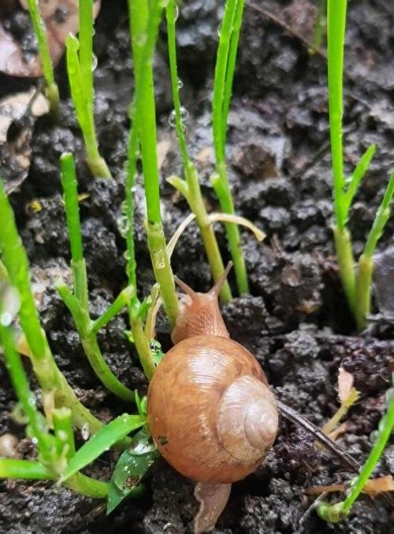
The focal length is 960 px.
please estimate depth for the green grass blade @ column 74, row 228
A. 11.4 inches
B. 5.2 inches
B. 5.2 inches
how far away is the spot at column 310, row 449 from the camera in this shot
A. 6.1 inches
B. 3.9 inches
A. 6.1 inches
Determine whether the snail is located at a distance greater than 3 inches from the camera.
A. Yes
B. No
A. Yes
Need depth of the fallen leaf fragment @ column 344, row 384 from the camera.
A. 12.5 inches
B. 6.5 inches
B. 6.5 inches
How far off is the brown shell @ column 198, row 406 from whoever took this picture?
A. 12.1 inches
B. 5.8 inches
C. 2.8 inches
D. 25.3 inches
B. 5.8 inches
